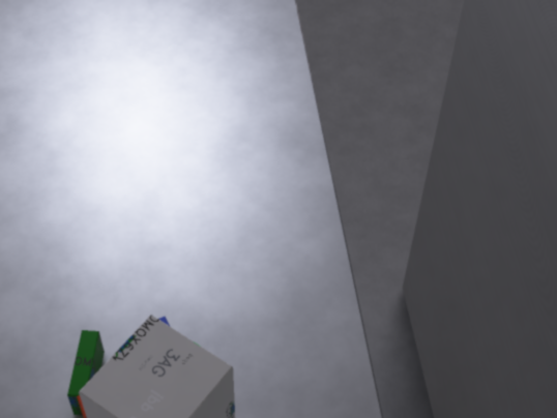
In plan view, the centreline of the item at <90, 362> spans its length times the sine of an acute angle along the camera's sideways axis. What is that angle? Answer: 3°
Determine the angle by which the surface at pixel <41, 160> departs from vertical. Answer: 90°
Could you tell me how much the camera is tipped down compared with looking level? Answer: 52°
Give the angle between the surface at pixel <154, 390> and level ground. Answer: 0°
